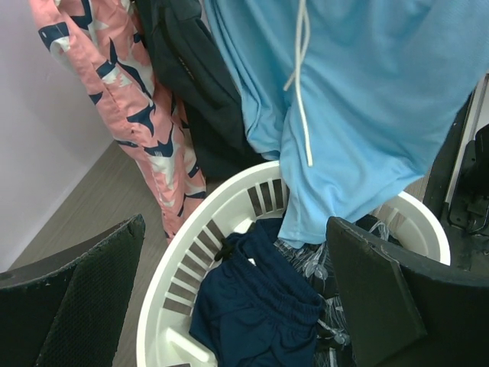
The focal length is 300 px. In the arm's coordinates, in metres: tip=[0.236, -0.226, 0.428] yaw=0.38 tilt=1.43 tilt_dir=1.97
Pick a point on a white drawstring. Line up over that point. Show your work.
White drawstring: at (302, 17)
Spot straight below the gripper: (279, 317)
Error right in the image ≈ 0.064 m
Error up in the image ≈ 0.285 m
Image right, in the arm's axes = (cos(yaw), sin(yaw)) = (cos(0.38), sin(0.38)) = (0.929, 0.371)
Image up, in the arm's axes = (-sin(yaw), cos(yaw)) = (-0.371, 0.929)
Move = error right · image right + error up · image up = 0.064 · (0.929, 0.371) + 0.285 · (-0.371, 0.929) = (-0.046, 0.289) m
Goal = tip + move = (0.236, -0.226) + (-0.046, 0.289) = (0.190, 0.063) m
Length of the move = √((-0.046)² + 0.289²) = 0.293 m
Lined up before moving (within 0.02 m)? 0.293 ≥ 0.02, so no
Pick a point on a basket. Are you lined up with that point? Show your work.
Basket: at (255, 194)
Spot straight below the gripper: (279, 317)
Error right in the image ≈ -0.025 m
Error up in the image ≈ 0.189 m
Image right, in the arm's axes = (cos(yaw), sin(yaw)) = (cos(0.38), sin(0.38)) = (0.929, 0.371)
Image up, in the arm's axes = (-sin(yaw), cos(yaw)) = (-0.371, 0.929)
Move = error right · image right + error up · image up = -0.025 · (0.929, 0.371) + 0.189 · (-0.371, 0.929) = (-0.093, 0.166) m
Goal = tip + move = (0.236, -0.226) + (-0.093, 0.166) = (0.143, -0.060) m
Length of the move = √((-0.093)² + 0.166²) = 0.190 m
Lined up (within 0.02 m)? 0.190 ≥ 0.02, so no
